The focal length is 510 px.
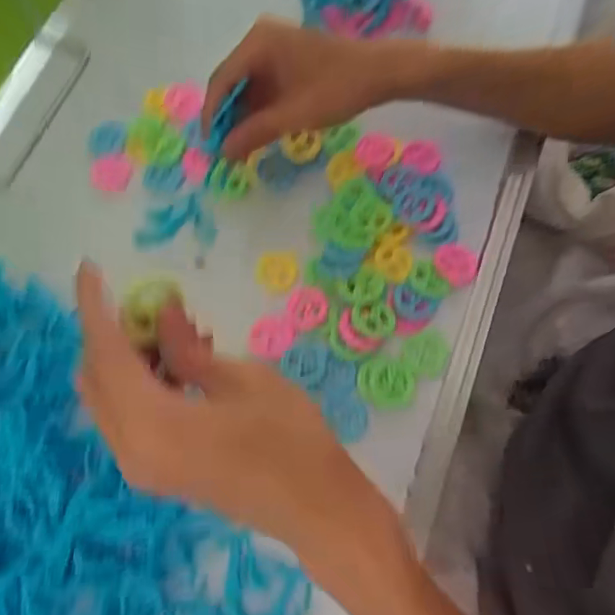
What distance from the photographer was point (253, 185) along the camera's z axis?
15.25 inches

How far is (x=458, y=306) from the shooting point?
0.348 meters

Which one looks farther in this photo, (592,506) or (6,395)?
(592,506)

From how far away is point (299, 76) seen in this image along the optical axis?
306 millimetres

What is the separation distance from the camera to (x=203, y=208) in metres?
0.385

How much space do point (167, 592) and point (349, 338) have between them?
0.180 metres

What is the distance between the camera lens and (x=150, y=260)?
0.364 metres

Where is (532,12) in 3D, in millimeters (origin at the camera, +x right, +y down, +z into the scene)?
(228, -298, 517)

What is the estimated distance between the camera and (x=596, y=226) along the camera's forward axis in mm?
482

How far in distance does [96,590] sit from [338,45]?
0.338 meters

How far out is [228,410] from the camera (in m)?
0.198

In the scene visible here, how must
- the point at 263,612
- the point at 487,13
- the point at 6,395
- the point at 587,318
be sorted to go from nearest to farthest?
the point at 263,612
the point at 6,395
the point at 587,318
the point at 487,13

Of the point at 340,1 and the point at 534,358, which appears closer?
the point at 340,1

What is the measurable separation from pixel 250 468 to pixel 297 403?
0.032 meters

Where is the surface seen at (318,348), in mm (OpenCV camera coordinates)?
(7, 27, 333)

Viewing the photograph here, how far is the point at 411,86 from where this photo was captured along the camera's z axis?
0.331 m

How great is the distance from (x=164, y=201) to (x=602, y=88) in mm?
331

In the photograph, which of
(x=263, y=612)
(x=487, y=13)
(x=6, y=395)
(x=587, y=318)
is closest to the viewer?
(x=263, y=612)

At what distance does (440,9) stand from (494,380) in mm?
353

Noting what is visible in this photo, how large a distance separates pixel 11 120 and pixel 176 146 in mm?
146

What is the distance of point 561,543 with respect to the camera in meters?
0.366

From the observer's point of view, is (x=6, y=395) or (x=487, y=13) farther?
(x=487, y=13)

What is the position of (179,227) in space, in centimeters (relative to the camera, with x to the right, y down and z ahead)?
(-9.5, -5.9, 37.9)
